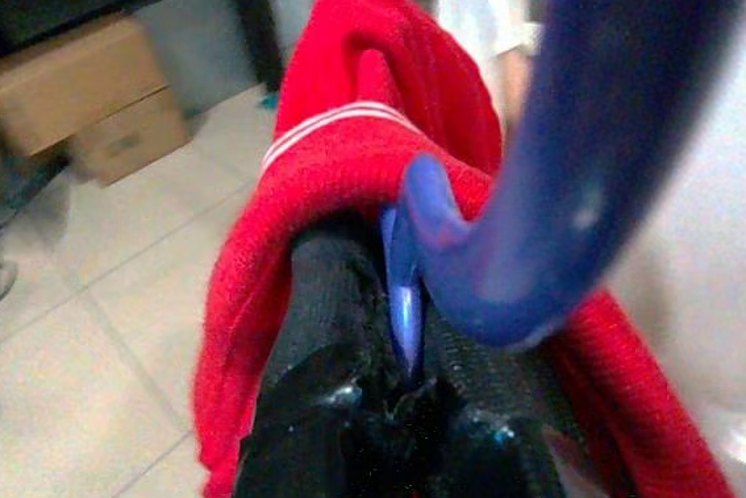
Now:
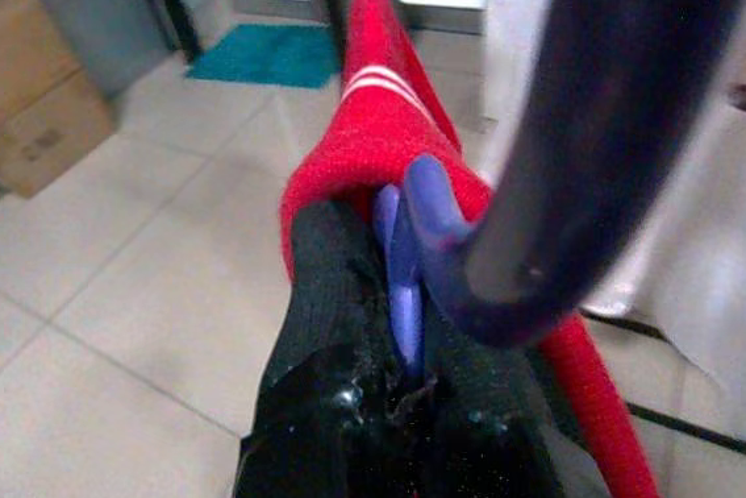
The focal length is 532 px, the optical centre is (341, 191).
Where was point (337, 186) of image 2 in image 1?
moved
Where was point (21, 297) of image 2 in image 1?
[72, 264]
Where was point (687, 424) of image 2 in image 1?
out of view
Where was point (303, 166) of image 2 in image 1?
moved
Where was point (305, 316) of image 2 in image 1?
on the gripper
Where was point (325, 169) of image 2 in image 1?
moved
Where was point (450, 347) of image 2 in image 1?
on the gripper
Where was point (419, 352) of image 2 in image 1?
on the gripper
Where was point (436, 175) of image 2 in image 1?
on the gripper
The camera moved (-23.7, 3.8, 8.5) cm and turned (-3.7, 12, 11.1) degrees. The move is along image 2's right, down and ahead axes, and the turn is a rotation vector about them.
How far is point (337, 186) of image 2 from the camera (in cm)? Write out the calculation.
Match in image 1: it moved, so can't triangulate
Depth by eye ≈ 8.8 cm
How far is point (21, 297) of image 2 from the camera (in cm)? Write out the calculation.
Match in image 1: (72, 264)
Lens distortion: small
Corrected for the turn = (72, 264) rotated by (3.7, -12, -11.1) degrees = (-63, 306)
Parallax in x = -63 - 21 = -84 px
Pixels from centre = -63 - 341 = -404 px
Depth = (focal length · move right - pixels from centre · move ahead) / parallax = (532 · (-23.7) - (-404) · 8.5) / (-84) = (-12608.4 - (-3434)) / (-84) = -9174.4 / (-84) = 109.2 cm
